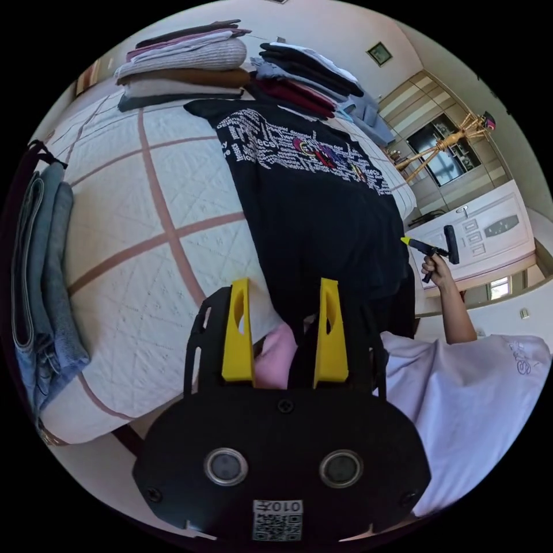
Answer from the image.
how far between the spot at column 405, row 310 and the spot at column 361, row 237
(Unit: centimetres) I get 29.2 cm.
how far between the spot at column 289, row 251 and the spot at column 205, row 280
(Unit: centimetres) I get 12.3 cm.
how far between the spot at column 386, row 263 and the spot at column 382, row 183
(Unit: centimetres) I get 37.0 cm.
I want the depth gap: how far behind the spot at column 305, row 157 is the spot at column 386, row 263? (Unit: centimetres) That's about 6.6 cm.
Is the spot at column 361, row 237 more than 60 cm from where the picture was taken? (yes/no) no
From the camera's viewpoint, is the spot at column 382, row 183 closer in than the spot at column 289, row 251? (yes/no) no
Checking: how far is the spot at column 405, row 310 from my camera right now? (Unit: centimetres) 41.1 cm from the camera.
